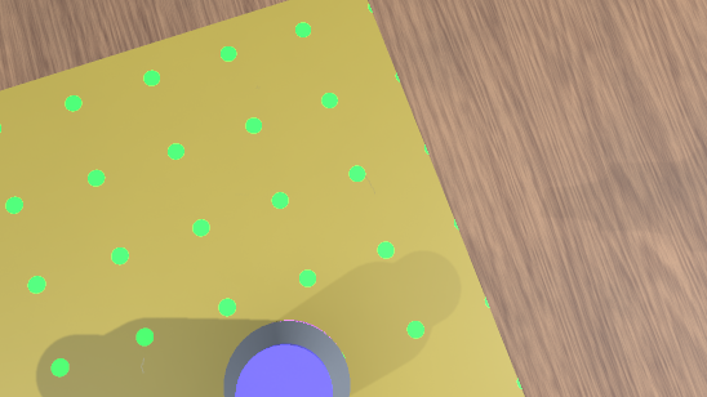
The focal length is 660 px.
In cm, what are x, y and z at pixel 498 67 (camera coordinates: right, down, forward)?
(7.3, -6.6, 33.3)

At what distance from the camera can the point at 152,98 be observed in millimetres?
316

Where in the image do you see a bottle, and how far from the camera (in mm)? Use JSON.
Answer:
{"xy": [287, 374], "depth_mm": 205}

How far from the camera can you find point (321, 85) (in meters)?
0.323

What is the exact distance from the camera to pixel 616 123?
0.332m

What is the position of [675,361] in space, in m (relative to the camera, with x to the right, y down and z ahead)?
(0.150, 0.076, 0.312)

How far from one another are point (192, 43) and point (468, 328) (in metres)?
0.190

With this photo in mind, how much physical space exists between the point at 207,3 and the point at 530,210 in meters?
0.190

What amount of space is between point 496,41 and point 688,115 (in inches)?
4.04

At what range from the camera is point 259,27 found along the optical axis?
326 millimetres

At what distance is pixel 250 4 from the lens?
1.082ft

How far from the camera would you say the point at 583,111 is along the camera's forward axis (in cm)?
33.2

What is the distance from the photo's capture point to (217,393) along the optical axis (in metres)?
0.294

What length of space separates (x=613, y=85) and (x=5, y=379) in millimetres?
319

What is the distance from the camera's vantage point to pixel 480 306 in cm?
30.9

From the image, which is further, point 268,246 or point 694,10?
point 694,10
